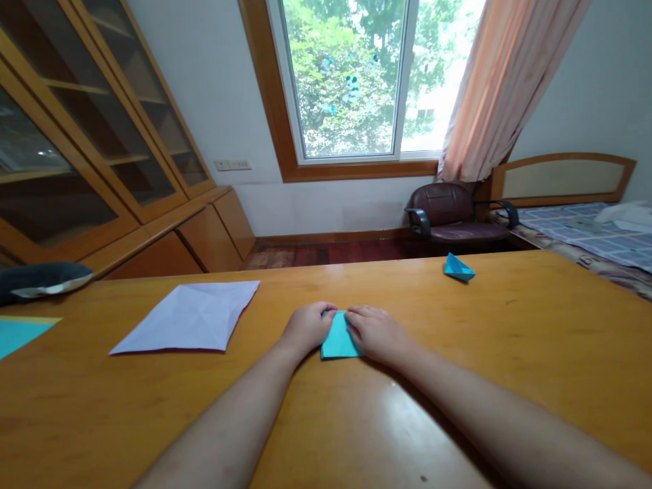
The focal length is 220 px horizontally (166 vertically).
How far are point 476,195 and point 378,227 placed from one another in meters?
0.834

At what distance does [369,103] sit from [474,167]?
501.0 centimetres

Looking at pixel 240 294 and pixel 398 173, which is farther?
pixel 398 173

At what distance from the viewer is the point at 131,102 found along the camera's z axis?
0.985 meters

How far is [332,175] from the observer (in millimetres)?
1707

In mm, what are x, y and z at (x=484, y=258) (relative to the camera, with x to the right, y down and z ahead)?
(471, 53, 617)

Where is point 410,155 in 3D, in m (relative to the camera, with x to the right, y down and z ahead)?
(0.651, -0.905, 1.625)

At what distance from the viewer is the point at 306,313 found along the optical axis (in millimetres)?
384

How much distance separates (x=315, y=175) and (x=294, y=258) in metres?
0.900

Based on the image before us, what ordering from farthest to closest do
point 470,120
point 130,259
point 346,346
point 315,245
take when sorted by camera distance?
point 315,245 > point 470,120 > point 130,259 > point 346,346

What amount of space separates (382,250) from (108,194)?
1675 millimetres

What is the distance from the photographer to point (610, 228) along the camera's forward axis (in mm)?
1157

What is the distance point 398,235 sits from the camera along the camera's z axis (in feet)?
6.385

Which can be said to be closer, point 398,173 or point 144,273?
point 144,273

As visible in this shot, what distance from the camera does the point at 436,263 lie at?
578 millimetres

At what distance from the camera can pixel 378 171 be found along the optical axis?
1.673 metres

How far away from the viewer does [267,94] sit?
129.0 cm

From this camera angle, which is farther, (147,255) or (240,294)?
(147,255)

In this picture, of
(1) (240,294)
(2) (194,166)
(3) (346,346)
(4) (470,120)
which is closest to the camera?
(3) (346,346)

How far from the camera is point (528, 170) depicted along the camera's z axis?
1.481m

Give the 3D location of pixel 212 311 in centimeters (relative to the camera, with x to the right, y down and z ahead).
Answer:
(-24.3, 19.2, 49.7)

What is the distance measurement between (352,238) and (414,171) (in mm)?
870

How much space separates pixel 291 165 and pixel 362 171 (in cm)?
53.6
